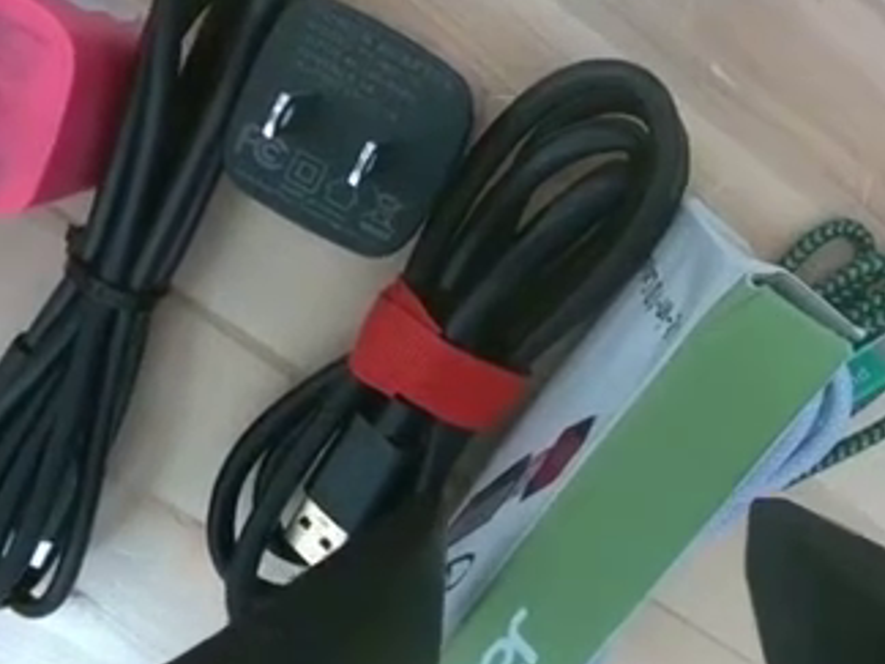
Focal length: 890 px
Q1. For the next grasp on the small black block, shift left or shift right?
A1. Left

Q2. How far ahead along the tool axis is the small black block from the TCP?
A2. 4.3 cm

